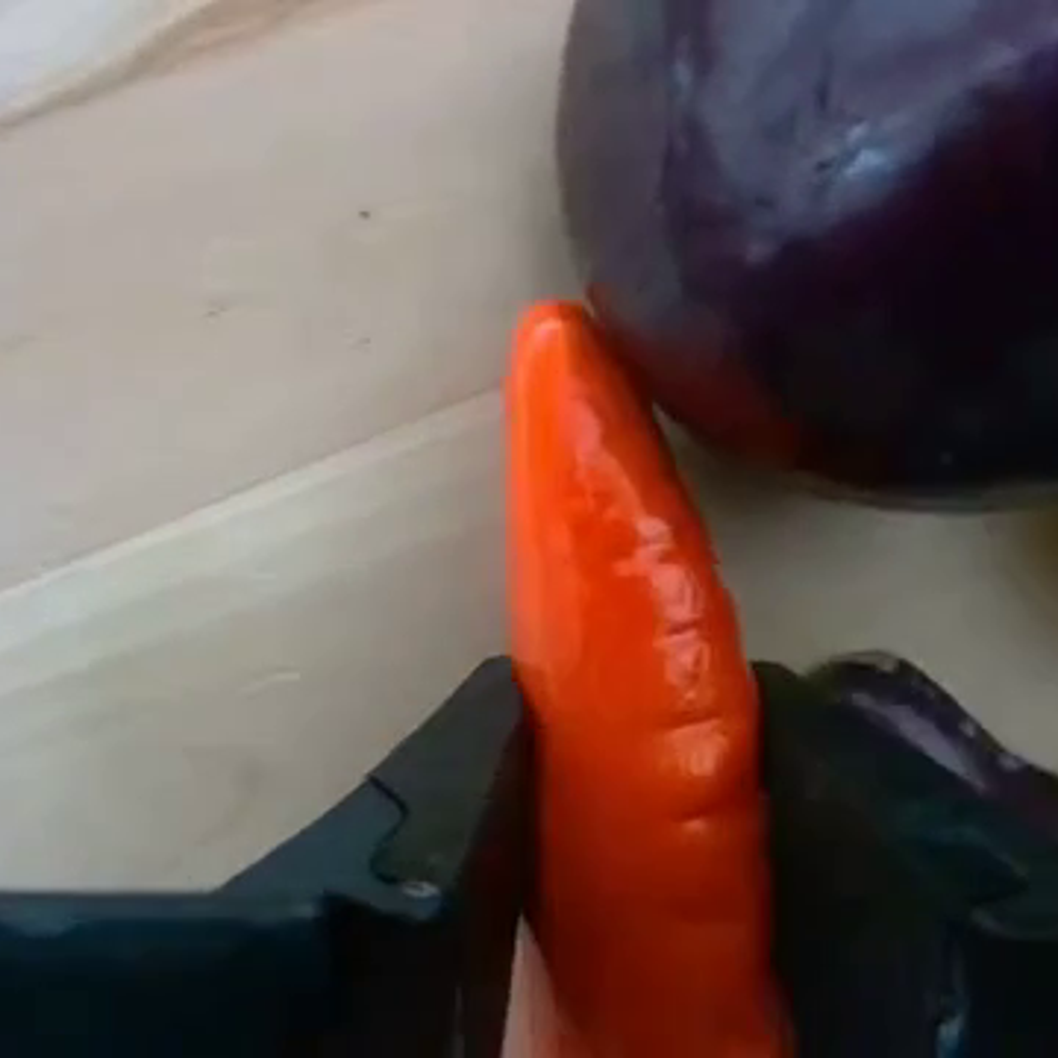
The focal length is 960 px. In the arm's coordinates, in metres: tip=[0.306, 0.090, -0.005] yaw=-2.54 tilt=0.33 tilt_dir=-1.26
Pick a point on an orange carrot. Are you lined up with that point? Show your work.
Orange carrot: pixel (624, 630)
Going straight down, the gripper lands at: (607, 704)
Offset right in the image: about -0.002 m
Offset up in the image: about 0.011 m
Image right, in the arm's axes = (cos(yaw), sin(yaw)) = (cos(-2.54), sin(-2.54)) = (-0.824, -0.566)
Image up, in the arm's axes = (-sin(yaw), cos(yaw)) = (0.566, -0.824)
Move = offset right * image right + offset up * image up = -0.002 * (-0.824, -0.566) + 0.011 * (0.566, -0.824) = (0.008, -0.008) m
Goal = tip + move = (0.306, 0.090) + (0.008, -0.008) = (0.314, 0.082) m
Length of the move = sqrt(0.008^2 + (-0.008)^2) = 0.011 m
Lined up (within 0.02 m)? 0.011 < 0.02, so yes
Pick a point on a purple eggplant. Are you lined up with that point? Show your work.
Purple eggplant: pixel (965, 221)
Going straight down, the gripper lands at: (607, 704)
Offset right in the image: about 0.019 m
Offset up in the image: about 0.042 m
Image right, in the arm's axes = (cos(yaw), sin(yaw)) = (cos(-2.54), sin(-2.54)) = (-0.824, -0.566)
Image up, in the arm's axes = (-sin(yaw), cos(yaw)) = (0.566, -0.824)
Move = offset right * image right + offset up * image up = 0.019 * (-0.824, -0.566) + 0.042 * (0.566, -0.824) = (0.008, -0.045) m
Goal = tip + move = (0.306, 0.090) + (0.008, -0.045) = (0.314, 0.045) m
Length of the move = sqrt(0.008^2 + (-0.045)^2) = 0.046 m
Lined up (within 0.02 m)? 0.046 >= 0.02, so no
